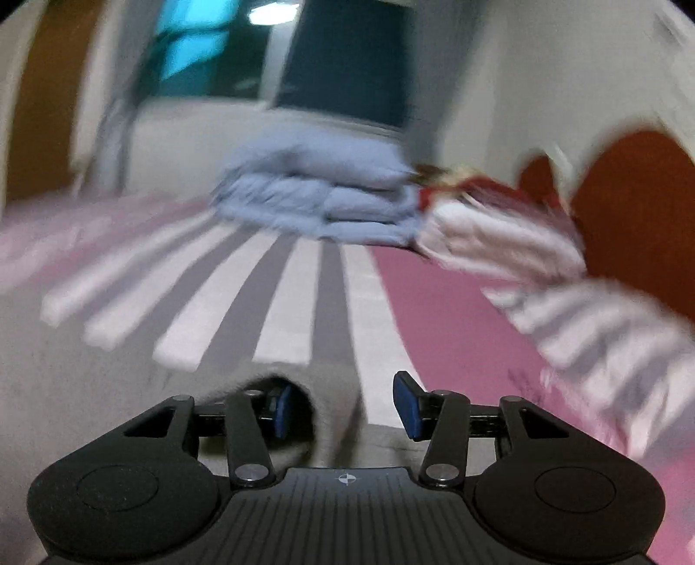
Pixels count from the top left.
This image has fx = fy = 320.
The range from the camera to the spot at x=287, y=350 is 278 mm.
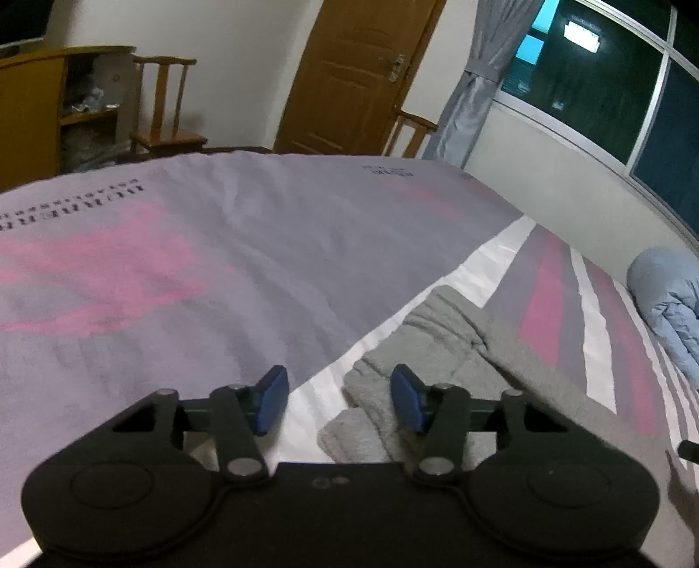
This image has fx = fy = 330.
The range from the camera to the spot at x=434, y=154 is 1435 mm.
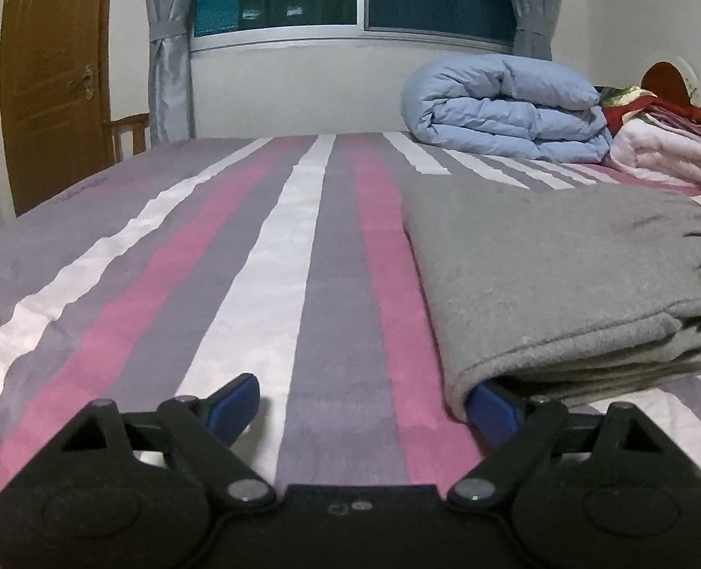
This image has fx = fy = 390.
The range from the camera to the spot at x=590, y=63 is 1469 mm.
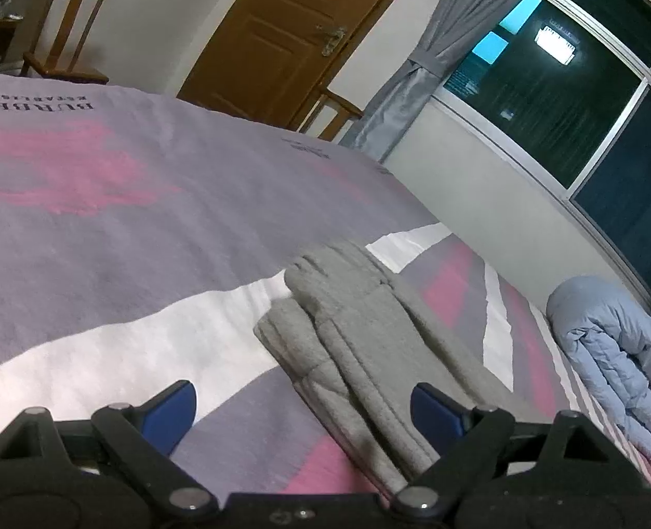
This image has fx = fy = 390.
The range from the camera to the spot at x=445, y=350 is 257 mm.
